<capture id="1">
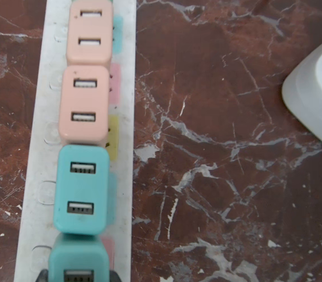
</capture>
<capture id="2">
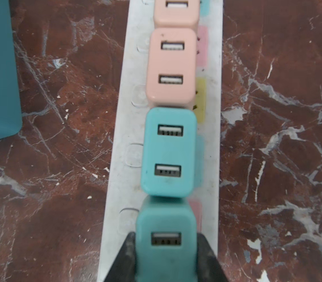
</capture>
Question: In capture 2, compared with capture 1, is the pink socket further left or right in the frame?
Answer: Right

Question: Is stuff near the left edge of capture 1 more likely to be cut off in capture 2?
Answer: No

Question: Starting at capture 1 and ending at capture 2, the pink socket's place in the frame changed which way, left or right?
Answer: Right

